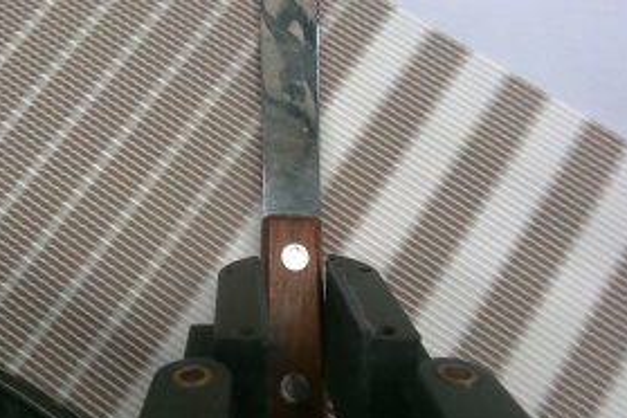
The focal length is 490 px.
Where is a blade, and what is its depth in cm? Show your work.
Position in the image: (284, 82)
Edges: (264, 107), (315, 107)
Apparent span = 315 - 264 = 51 px
Physical span ≈ 1.1 cm
Distance = focal length × physical span / apparent span = 490 × 1.1 / 51 = 10.6 cm
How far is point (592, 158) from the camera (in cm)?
12.2
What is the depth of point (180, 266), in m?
0.115
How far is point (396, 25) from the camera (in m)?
0.127
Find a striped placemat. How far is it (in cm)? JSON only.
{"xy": [16, 140], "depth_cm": 12.0}
